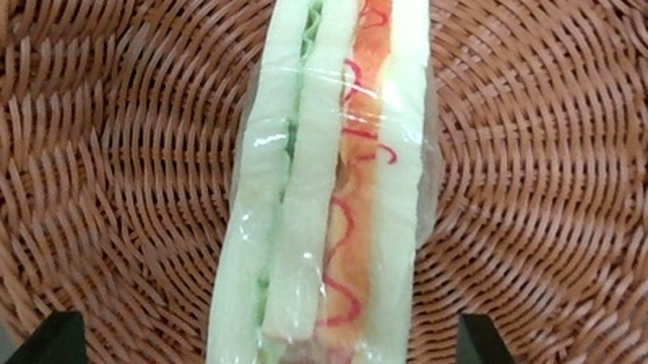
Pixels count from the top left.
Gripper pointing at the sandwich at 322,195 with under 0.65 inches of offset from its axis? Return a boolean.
False
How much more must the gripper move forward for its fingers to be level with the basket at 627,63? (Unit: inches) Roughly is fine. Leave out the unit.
4
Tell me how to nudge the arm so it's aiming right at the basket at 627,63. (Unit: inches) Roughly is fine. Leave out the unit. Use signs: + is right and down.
(+5, -2)
